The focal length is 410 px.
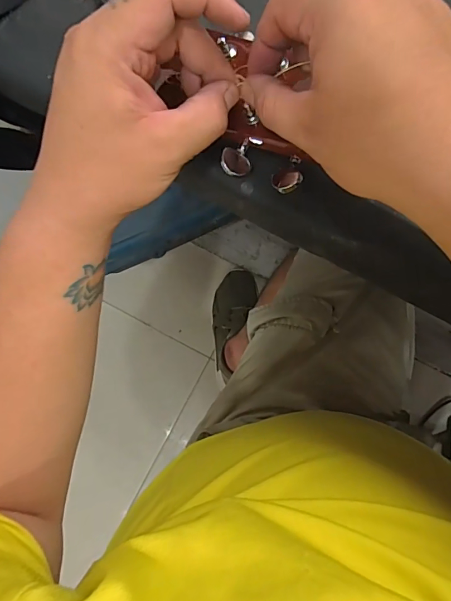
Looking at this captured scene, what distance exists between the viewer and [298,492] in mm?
292

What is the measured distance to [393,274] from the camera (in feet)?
0.960

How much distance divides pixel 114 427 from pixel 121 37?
974 mm

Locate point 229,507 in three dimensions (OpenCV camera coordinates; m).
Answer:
(0.004, 0.120, 0.253)

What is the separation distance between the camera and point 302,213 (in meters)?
0.296

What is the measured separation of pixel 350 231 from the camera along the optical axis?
0.283 m

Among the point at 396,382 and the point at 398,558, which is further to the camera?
the point at 396,382

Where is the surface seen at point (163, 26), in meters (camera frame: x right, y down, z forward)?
(-0.029, -0.131, 0.193)

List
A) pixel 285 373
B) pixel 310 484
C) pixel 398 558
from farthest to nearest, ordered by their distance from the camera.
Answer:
pixel 285 373 > pixel 310 484 > pixel 398 558

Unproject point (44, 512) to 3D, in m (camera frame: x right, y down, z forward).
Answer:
(-0.124, 0.147, 0.320)

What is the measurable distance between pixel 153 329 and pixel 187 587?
0.858 meters

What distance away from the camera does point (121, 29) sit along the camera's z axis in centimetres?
18.8

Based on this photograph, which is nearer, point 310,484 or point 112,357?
point 310,484

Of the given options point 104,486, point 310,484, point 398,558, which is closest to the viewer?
point 398,558

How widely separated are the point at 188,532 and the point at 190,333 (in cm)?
82.1

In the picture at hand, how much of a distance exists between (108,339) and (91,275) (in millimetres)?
787

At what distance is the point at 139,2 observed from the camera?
0.607ft

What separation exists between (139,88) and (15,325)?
0.148m

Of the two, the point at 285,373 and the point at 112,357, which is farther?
the point at 112,357

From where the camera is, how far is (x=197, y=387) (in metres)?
1.041

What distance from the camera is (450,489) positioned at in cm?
31.2

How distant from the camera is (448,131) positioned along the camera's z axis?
0.493 ft

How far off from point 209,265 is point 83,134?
0.825 metres
